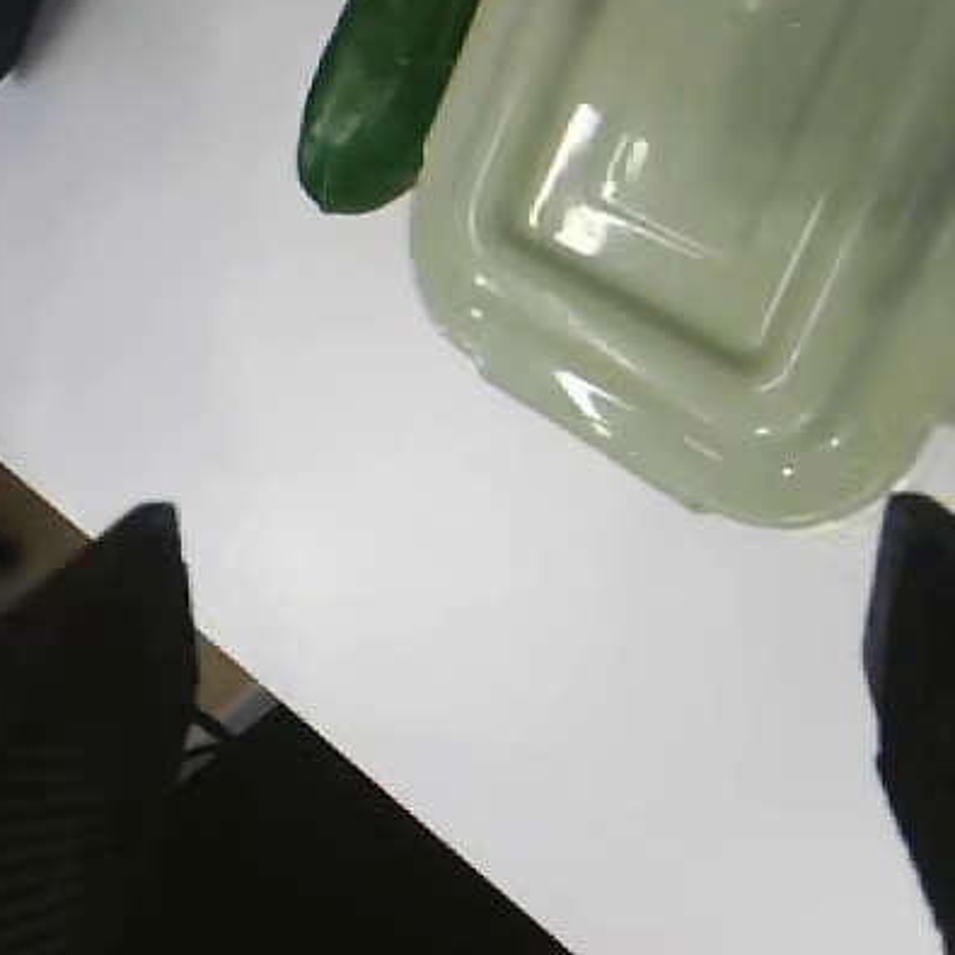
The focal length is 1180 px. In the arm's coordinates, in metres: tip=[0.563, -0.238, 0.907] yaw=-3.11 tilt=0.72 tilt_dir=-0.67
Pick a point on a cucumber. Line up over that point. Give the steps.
Cucumber: pixel (397, 42)
Going straight down, the gripper lands at: (768, 503)
Error right in the picture ≈ -0.089 m
Error up in the picture ≈ 0.087 m
Picture right, in the arm's axes = (cos(yaw), sin(yaw)) = (cos(-3.11), sin(-3.11)) = (-1.000, -0.032)
Picture up, in the arm's axes = (-sin(yaw), cos(yaw)) = (0.032, -1.000)
Move = error right × picture right + error up × picture up = -0.089 × (-1.000, -0.032) + 0.087 × (0.032, -1.000) = (0.092, -0.084) m
Goal = tip + move = (0.563, -0.238) + (0.092, -0.084) = (0.655, -0.322) m
Length of the move = √(0.092² + (-0.084)²) = 0.125 m
Lined up before moving (within 0.02 m)? 0.125 ≥ 0.02, so no
